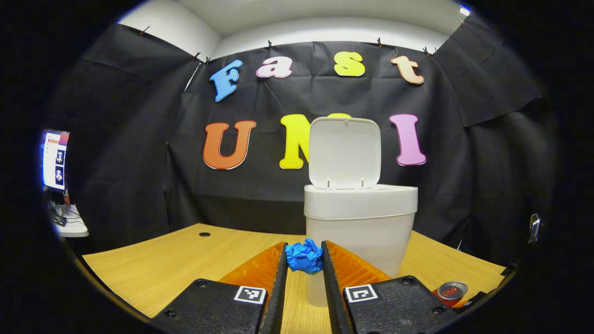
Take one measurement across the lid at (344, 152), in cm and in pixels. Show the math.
Physical span ~ 17.9 cm
Opposite edges: (309, 152), (380, 152)
Span in the image = 380 - 309 = 71 px
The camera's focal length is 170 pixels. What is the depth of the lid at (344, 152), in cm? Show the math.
Distance = focal length * physical span / span in the image = 170 * 17.9 / 71 = 42.9 cm
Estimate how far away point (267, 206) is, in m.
0.740
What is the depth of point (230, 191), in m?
0.757
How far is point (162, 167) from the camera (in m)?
0.686
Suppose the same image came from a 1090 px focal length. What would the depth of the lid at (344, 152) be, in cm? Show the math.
Distance = focal length * physical span / span in the image = 1090 * 17.9 / 71 = 274.8 cm
